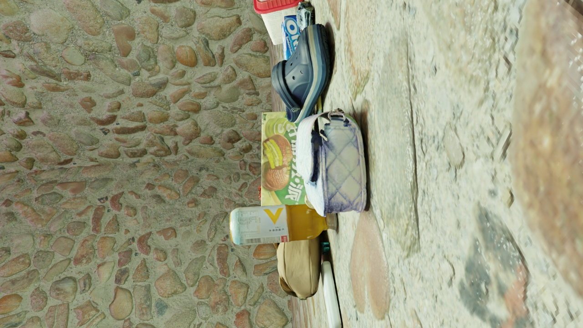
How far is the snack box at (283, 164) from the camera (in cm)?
88.7
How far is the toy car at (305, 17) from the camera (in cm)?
86.0
